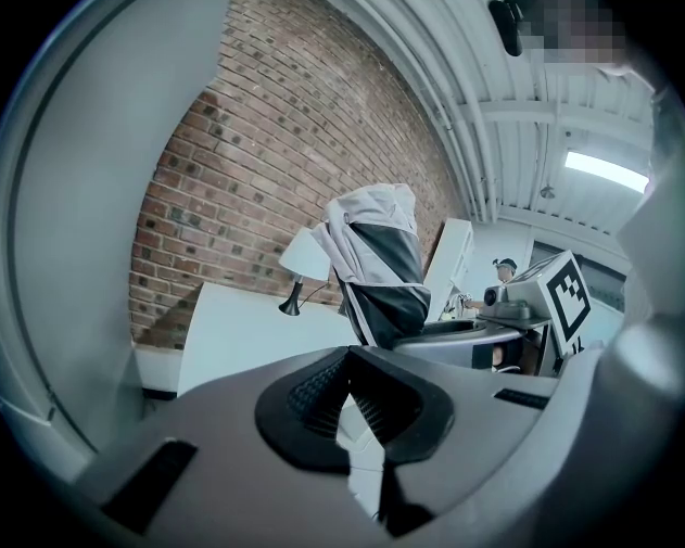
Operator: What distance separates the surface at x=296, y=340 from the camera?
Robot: about 52.3 centimetres
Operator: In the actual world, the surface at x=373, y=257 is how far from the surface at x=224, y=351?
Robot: about 42.5 centimetres
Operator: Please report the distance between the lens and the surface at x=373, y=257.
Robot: about 11.6 centimetres
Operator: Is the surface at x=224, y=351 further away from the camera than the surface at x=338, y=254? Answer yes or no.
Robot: yes
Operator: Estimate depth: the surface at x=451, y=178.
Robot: about 155.2 centimetres
